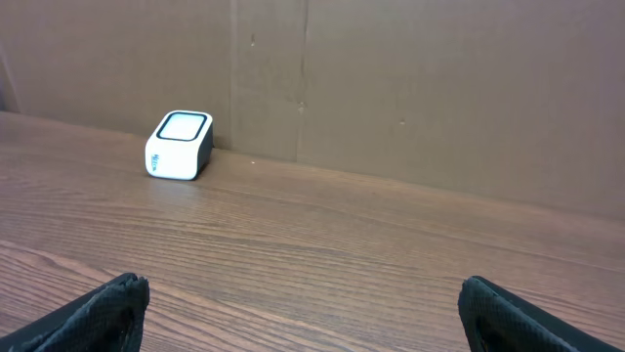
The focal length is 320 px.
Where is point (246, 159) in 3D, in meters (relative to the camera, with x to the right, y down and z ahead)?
(-0.131, -0.031, 0.661)

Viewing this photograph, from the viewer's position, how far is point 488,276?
39.6 cm

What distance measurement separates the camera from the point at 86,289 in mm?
318

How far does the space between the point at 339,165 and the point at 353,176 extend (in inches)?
1.50

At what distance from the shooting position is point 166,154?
530mm

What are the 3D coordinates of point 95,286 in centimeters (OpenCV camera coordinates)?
(-22.1, 11.5, 32.3)

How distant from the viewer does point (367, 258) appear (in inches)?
16.01

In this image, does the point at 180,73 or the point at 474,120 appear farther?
the point at 180,73

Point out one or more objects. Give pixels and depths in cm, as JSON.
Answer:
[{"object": "brown cardboard wall", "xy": [410, 88], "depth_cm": 56.0}, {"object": "scanner", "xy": [180, 145], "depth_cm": 53.3}]

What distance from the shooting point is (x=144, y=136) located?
2.381 feet

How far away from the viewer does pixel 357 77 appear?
1.885ft

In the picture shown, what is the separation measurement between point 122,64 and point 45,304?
0.549 m

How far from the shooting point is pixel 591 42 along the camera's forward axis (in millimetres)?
475

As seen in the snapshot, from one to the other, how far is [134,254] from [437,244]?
39.6cm

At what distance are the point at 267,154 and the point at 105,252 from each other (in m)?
0.369

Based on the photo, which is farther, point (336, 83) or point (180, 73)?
point (180, 73)

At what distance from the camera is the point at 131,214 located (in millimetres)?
444

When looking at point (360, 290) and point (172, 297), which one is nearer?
point (172, 297)
